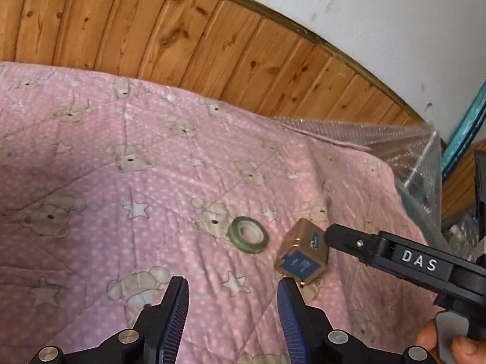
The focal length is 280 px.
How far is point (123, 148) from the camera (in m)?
0.329
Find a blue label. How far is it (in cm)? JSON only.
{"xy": [294, 262], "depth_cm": 29.2}
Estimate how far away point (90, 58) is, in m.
0.421
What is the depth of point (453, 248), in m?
1.267
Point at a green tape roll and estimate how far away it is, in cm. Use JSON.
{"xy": [247, 234], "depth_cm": 31.5}
